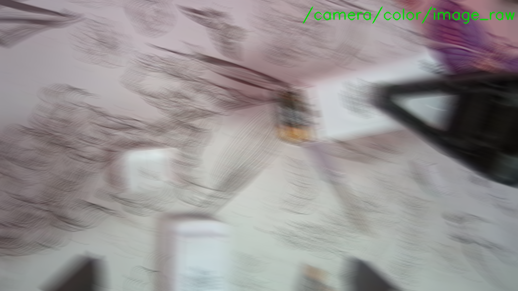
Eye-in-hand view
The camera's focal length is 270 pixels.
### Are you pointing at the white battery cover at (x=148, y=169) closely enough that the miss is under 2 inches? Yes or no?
No

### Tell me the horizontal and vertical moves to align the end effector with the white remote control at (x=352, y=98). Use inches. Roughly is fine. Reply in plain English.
Adjust 4 inches to the right and 0 inches up.

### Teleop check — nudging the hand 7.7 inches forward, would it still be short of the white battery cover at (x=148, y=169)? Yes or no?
No

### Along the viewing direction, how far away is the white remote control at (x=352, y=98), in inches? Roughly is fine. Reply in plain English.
About 9 inches.

